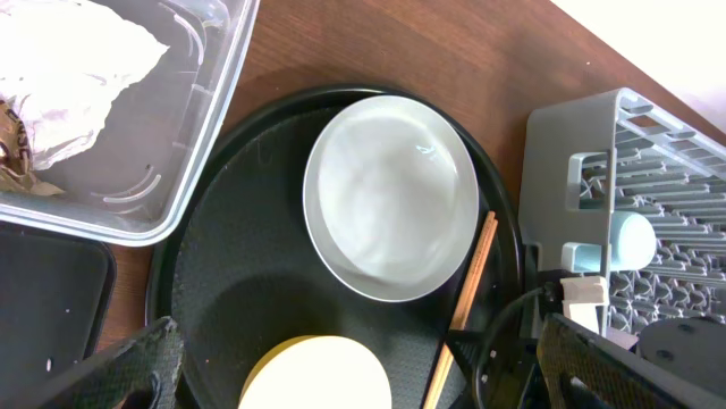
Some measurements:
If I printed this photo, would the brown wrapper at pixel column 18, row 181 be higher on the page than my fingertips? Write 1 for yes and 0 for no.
1
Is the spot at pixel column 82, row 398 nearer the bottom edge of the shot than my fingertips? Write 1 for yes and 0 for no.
1
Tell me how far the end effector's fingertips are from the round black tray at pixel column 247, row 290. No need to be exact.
~22 centimetres
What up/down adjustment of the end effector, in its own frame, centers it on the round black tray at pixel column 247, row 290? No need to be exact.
12 centimetres down
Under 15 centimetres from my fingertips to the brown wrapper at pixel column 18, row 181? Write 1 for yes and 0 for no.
0
